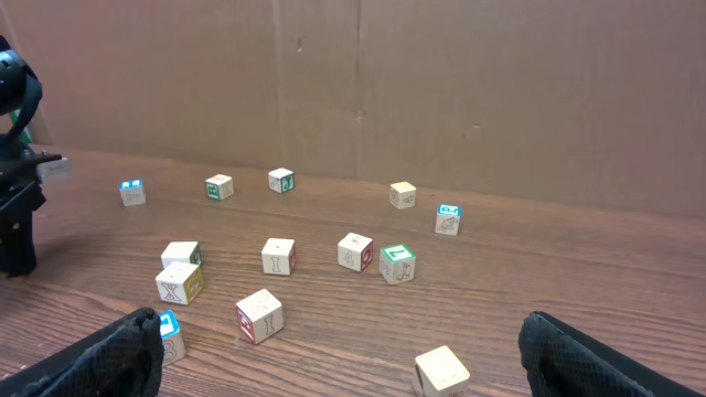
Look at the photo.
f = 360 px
How big is the sideways gap from the hand to the white cube seen at (x=260, y=318), and which way?
[a] left by 78mm
[b] right by 78mm
=> a
If the hand keeps moving straight where it points, how far until the fingertips are level with the white cube seen at (x=260, y=318)?
[a] 748mm
[b] 164mm
[c] 77mm
[d] 350mm
=> b
